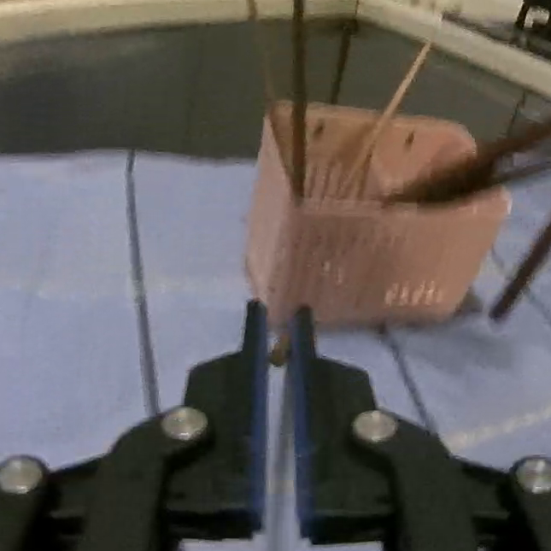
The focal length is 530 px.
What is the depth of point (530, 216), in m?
0.549
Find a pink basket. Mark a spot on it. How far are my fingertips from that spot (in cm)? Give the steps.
Where the fingertips would meet: pixel (273, 338), depth ~ 13.1 cm
Pink basket: pixel (359, 259), depth ~ 31.9 cm
Forward = object depth - fingertip depth = 31.9 - 13.1 = 18.8 cm
Right of the fingertips ~ 5.2 cm
Down from the fingertips ~ 0.1 cm
Distance = sqrt(forward**2 + right**2 + down**2) = sqrt(18.8**2 + 5.2**2 + 0.1**2) = 19.5 cm
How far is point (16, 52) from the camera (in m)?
0.568
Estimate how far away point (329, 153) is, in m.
0.377
